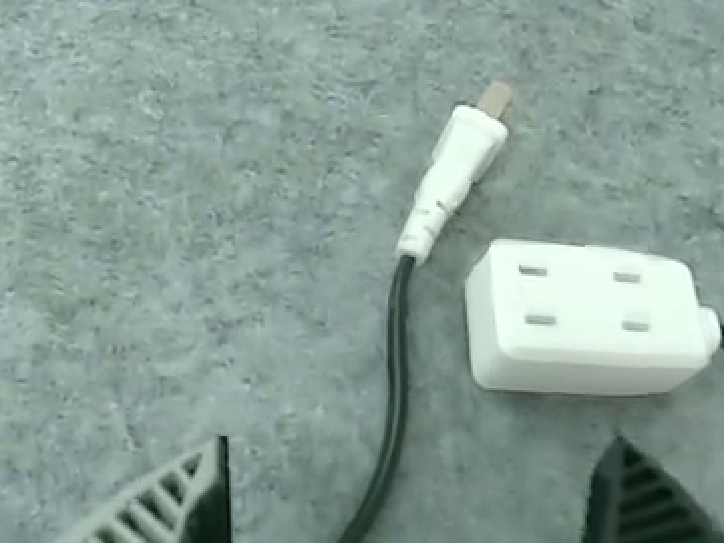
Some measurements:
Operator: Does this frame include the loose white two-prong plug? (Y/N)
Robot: Y
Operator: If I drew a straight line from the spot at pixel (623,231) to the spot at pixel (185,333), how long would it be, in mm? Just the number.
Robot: 108
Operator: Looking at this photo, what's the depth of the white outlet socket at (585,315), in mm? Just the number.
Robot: 184
